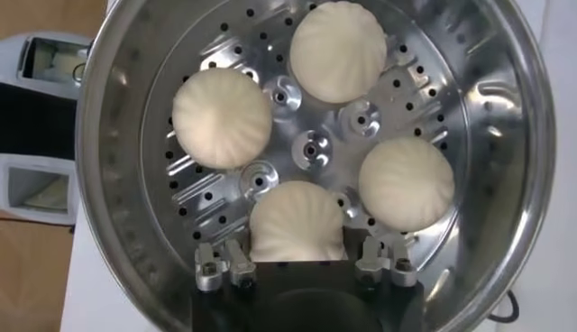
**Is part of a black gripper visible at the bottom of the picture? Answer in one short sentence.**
Yes, part of a black gripper is visible at the bottom.

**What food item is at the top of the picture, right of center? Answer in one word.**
Bun

**Please report the distance between the lens and the perforated tray seen at (311, 149). Measure in metres. Number only.**
0.250

**What's the length of the vector from the perforated tray seen at (311, 149) to the point at (50, 299) in metres? Number only.**
1.334

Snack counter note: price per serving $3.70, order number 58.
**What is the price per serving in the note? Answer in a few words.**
$3.70 per serving

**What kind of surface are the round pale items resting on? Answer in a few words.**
A perforated metal steamer

**Range to the point at (50, 299) in metres? Number only.**
1.093

**I'd like to know the distance between the point at (178, 76) and the point at (57, 65). Measure in metres. Number only.**
0.994

